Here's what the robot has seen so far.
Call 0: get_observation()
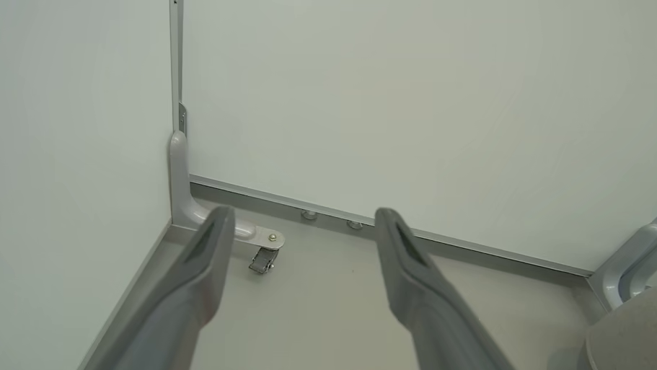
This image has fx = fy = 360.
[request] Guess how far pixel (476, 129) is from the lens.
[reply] 62.5 cm
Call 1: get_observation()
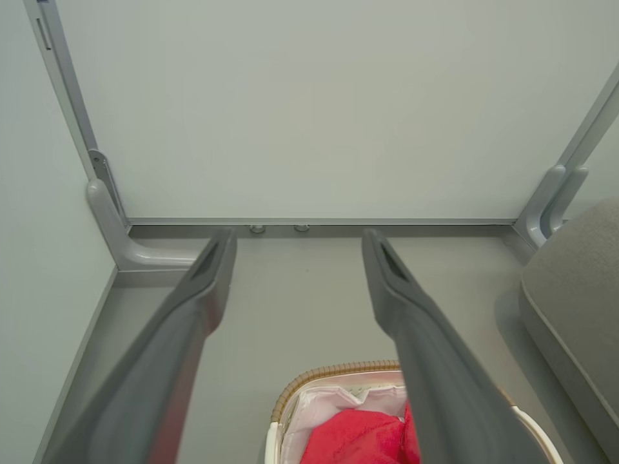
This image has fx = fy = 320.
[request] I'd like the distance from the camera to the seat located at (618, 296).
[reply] 42.0 cm
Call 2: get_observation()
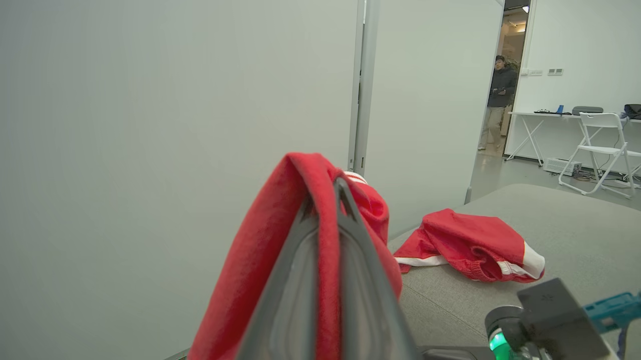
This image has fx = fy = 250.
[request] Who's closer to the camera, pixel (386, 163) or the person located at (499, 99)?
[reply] pixel (386, 163)
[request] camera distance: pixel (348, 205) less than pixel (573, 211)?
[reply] yes
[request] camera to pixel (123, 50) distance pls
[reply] 37.7 cm
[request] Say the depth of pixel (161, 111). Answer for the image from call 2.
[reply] 43.4 cm
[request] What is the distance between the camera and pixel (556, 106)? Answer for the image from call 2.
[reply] 292.2 cm
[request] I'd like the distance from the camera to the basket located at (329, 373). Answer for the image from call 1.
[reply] 38.4 cm
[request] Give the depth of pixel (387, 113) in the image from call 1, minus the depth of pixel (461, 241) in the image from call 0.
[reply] -20.9 cm
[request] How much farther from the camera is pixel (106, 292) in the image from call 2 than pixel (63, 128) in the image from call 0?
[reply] 17.1 cm
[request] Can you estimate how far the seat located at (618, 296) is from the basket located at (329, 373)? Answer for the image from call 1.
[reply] 39.4 cm
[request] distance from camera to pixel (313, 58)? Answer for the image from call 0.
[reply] 56.1 cm
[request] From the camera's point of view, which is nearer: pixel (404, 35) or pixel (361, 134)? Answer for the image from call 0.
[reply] pixel (404, 35)
